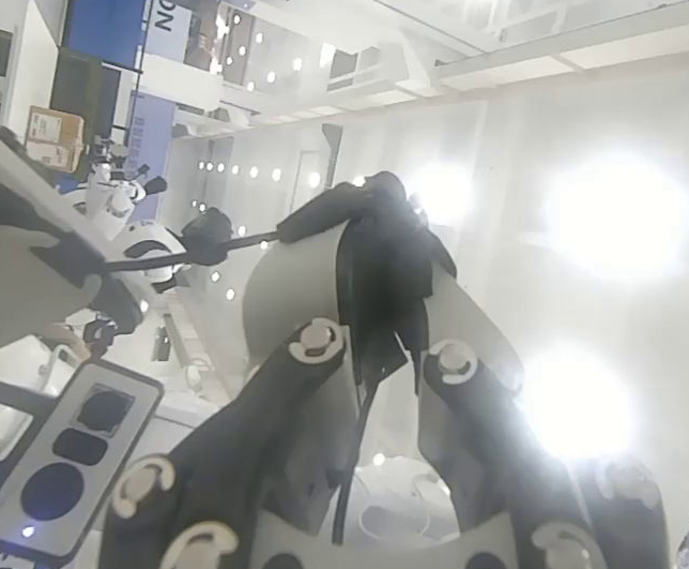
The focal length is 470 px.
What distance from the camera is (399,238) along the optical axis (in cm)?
12.6

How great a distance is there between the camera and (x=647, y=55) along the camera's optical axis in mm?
3387

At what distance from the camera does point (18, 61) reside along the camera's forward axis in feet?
5.186

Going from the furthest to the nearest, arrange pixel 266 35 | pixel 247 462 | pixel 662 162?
pixel 266 35 > pixel 662 162 > pixel 247 462

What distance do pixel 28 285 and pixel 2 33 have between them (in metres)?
3.122

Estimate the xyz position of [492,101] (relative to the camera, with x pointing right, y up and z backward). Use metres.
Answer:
(1.673, 2.050, -4.956)

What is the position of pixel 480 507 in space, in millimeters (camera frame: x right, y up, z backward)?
(23, -35, -78)

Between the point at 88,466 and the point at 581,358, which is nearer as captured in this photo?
the point at 88,466

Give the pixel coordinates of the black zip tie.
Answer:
[243, 241]

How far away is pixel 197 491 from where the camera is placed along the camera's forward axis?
0.246 feet

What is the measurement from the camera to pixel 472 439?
0.080 metres

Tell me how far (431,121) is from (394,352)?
19.657 feet

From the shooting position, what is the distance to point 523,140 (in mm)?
4505

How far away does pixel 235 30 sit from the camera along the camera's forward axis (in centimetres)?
646.7

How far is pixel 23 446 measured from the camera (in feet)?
0.637

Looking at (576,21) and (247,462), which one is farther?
(576,21)

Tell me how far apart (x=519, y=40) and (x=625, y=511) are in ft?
17.947

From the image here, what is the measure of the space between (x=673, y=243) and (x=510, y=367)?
3946 mm
